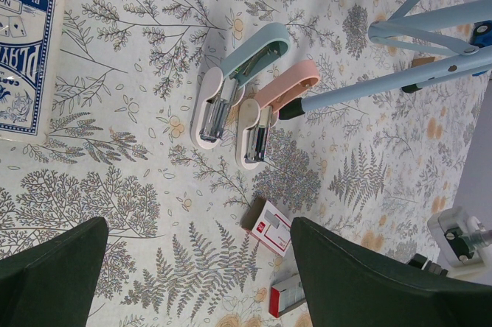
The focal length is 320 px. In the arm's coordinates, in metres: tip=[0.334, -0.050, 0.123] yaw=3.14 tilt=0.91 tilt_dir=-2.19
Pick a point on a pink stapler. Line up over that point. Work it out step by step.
Pink stapler: pixel (282, 87)
Spot straight below the gripper: (112, 183)
Error right in the image ≈ 0.126 m
Error up in the image ≈ 0.073 m
Image right, in the arm's axes = (cos(yaw), sin(yaw)) = (cos(3.14), sin(3.14)) = (-1.000, 0.002)
Image up, in the arm's axes = (-sin(yaw), cos(yaw)) = (-0.002, -1.000)
Move = error right · image right + error up · image up = 0.126 · (-1.000, 0.002) + 0.073 · (-0.002, -1.000) = (-0.126, -0.073) m
New position = tip + move = (0.334, -0.050) + (-0.126, -0.073) = (0.208, -0.123) m
Distance to move = √((-0.126)² + (-0.073)²) = 0.146 m
Lined up to begin with (within 0.02 m)? 0.146 ≥ 0.02, so no
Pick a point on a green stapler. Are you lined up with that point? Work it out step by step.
Green stapler: pixel (252, 55)
Spot straight below the gripper: (112, 183)
Error right in the image ≈ 0.089 m
Error up in the image ≈ 0.093 m
Image right, in the arm's axes = (cos(yaw), sin(yaw)) = (cos(3.14), sin(3.14)) = (-1.000, 0.002)
Image up, in the arm's axes = (-sin(yaw), cos(yaw)) = (-0.002, -1.000)
Move = error right · image right + error up · image up = 0.089 · (-1.000, 0.002) + 0.093 · (-0.002, -1.000) = (-0.089, -0.093) m
New position = tip + move = (0.334, -0.050) + (-0.089, -0.093) = (0.245, -0.143) m
Distance to move = √((-0.089)² + (-0.093)²) = 0.129 m
Lined up (within 0.02 m)? 0.129 ≥ 0.02, so no
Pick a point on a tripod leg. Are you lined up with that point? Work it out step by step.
Tripod leg: pixel (407, 77)
Spot straight below the gripper: (112, 183)
Error right in the image ≈ 0.213 m
Error up in the image ≈ 0.082 m
Image right, in the arm's axes = (cos(yaw), sin(yaw)) = (cos(3.14), sin(3.14)) = (-1.000, 0.002)
Image up, in the arm's axes = (-sin(yaw), cos(yaw)) = (-0.002, -1.000)
Move = error right · image right + error up · image up = 0.213 · (-1.000, 0.002) + 0.082 · (-0.002, -1.000) = (-0.213, -0.082) m
New position = tip + move = (0.334, -0.050) + (-0.213, -0.082) = (0.121, -0.132) m
Distance to move = √((-0.213)² + (-0.082)²) = 0.228 m
Lined up (within 0.02 m)? 0.228 ≥ 0.02, so no
